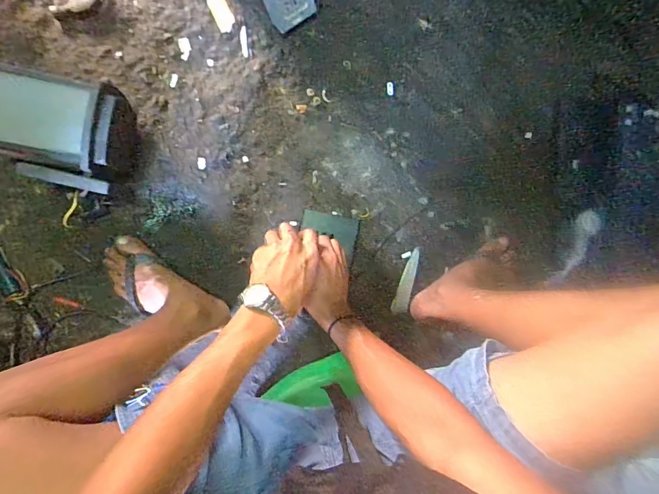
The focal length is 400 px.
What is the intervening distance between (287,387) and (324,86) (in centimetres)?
57.4

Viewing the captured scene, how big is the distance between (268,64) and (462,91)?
400mm

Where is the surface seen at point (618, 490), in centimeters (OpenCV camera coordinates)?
(46.2, 38.9, 64.7)

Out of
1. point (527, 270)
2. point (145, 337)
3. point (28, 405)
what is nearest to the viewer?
point (28, 405)

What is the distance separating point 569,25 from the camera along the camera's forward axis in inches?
33.77

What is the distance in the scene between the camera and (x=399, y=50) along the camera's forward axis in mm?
833

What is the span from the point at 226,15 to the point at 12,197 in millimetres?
515

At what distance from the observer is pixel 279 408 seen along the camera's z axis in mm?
573

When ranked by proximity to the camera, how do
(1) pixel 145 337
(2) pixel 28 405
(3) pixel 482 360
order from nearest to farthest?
(2) pixel 28 405, (3) pixel 482 360, (1) pixel 145 337

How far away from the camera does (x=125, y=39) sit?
2.484 ft

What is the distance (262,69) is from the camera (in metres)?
0.795

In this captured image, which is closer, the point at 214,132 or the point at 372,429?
the point at 372,429

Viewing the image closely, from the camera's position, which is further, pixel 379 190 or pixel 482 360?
pixel 379 190

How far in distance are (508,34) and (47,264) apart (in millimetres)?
1017

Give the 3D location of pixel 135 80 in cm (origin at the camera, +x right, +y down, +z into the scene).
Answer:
(-36.1, -31.0, 75.3)

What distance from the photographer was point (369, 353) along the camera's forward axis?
529mm

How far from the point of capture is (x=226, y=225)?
789mm

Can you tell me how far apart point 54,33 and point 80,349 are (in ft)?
1.958

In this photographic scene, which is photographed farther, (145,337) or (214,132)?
(214,132)

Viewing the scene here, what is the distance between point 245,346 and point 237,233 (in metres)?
0.389

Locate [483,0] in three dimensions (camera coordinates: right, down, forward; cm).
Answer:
(32.7, -52.2, 85.6)

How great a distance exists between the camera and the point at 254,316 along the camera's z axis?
45.1 centimetres

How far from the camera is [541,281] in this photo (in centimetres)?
84.3
